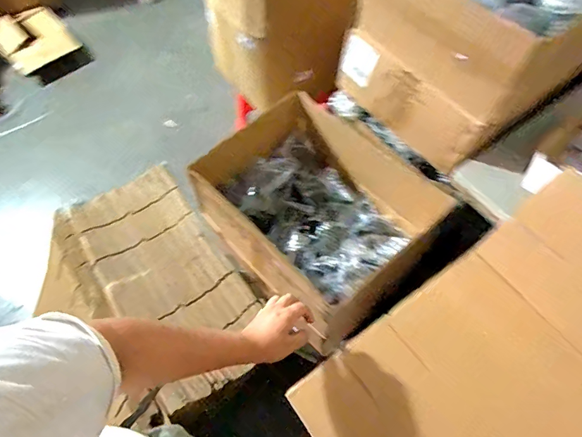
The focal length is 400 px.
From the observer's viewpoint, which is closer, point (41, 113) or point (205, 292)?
point (205, 292)

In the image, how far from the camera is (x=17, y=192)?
2324 millimetres

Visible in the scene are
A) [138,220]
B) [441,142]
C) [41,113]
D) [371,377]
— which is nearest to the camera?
[371,377]

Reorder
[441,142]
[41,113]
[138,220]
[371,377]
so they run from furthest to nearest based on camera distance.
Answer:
[41,113], [138,220], [441,142], [371,377]

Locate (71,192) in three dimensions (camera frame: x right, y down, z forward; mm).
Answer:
(-1443, -168, 2570)

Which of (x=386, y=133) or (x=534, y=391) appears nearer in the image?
(x=534, y=391)

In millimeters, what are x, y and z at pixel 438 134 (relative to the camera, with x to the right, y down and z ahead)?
(315, -179, 861)

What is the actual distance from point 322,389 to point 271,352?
7.05 inches

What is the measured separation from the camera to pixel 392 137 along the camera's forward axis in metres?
0.934

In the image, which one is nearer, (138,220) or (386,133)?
(386,133)

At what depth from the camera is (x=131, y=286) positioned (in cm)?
109.7

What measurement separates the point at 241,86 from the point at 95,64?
4.910 ft

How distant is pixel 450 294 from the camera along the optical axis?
0.779 meters

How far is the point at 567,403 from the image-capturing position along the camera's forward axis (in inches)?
28.23

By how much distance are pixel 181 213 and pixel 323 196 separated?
17.43 inches

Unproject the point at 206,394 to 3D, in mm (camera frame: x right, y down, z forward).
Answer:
(-205, 425, 960)

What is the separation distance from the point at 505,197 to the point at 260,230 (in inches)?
22.08

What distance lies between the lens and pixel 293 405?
67.2 centimetres

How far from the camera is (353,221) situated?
1.062 meters

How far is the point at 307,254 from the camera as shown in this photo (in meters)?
1.010

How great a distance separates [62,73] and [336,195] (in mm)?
2001

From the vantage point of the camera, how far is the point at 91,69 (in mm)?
2379

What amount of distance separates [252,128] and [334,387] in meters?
0.605
